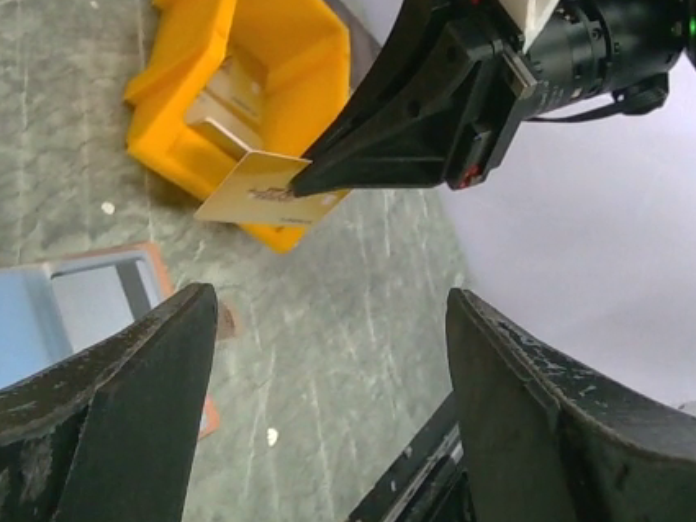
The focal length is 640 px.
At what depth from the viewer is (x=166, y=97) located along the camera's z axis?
323 millimetres

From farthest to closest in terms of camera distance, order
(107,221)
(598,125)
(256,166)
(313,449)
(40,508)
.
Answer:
(598,125), (313,449), (107,221), (256,166), (40,508)

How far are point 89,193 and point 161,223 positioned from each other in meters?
0.047

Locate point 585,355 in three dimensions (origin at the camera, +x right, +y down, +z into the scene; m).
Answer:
(0.278, 0.111, 0.764)

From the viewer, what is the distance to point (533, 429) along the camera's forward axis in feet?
0.306

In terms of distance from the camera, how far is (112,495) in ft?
0.296

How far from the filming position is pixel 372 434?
468mm

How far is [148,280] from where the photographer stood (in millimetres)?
318

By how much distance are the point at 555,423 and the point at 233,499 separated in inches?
11.30

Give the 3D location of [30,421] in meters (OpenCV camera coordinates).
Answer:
(-0.036, 0.018, 0.072)

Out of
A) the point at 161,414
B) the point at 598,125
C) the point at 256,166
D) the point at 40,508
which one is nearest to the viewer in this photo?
the point at 40,508

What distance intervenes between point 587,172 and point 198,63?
20.69 inches

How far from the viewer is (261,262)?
42.1cm

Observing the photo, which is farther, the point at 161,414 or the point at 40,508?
the point at 161,414

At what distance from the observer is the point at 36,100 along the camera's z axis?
1.015 feet

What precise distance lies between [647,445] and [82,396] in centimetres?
6.7

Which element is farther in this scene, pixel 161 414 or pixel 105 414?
pixel 161 414

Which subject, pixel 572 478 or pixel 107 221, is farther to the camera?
pixel 107 221

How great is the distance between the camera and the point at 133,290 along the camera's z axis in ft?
1.010

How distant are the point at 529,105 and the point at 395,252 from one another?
314 millimetres

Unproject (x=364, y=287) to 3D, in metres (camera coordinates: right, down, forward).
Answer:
(0.013, 0.021, 0.528)

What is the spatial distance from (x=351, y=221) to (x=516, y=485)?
1.474 feet

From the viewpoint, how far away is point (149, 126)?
1.035ft
